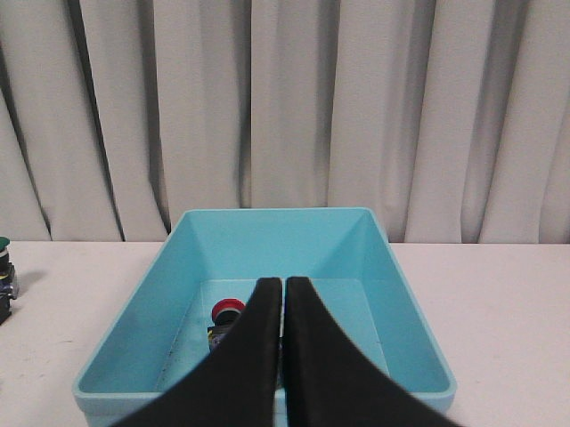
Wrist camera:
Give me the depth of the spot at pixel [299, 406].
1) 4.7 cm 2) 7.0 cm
2
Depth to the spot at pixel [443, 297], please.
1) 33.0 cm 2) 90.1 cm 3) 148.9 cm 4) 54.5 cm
4
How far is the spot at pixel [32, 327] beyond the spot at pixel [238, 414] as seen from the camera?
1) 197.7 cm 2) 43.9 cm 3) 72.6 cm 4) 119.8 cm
2
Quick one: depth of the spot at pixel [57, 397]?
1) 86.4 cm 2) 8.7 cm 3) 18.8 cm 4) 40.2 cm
4
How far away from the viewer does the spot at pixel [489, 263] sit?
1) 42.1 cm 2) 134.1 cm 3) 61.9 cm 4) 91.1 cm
3
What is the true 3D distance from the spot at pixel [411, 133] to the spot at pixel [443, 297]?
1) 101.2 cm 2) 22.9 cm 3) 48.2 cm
2
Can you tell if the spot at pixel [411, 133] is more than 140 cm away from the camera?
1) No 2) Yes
1
